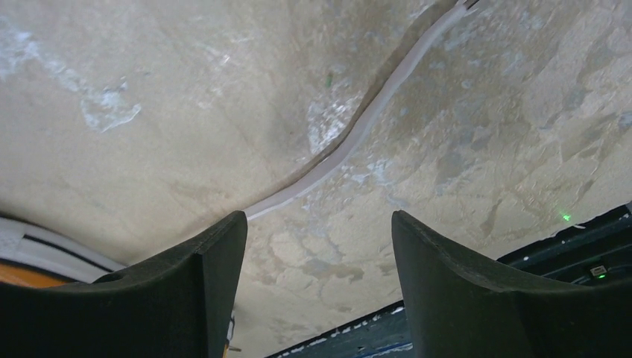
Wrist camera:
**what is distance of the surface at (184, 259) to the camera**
Somewhere near 89 mm.

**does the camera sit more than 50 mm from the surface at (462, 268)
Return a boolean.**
true

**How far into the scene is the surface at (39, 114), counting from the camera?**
153 mm or so.

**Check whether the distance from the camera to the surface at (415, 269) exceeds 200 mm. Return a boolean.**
false

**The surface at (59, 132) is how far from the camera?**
It's about 160 mm away.

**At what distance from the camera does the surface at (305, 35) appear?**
Depth: 120 mm.

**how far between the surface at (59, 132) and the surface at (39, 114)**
Around 11 mm, point to point.

